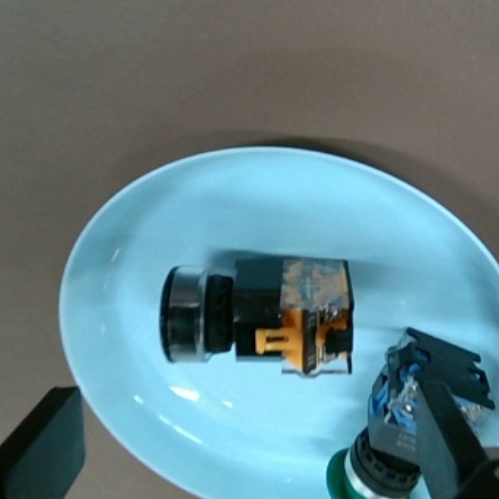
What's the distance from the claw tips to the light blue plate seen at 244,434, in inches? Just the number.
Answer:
5
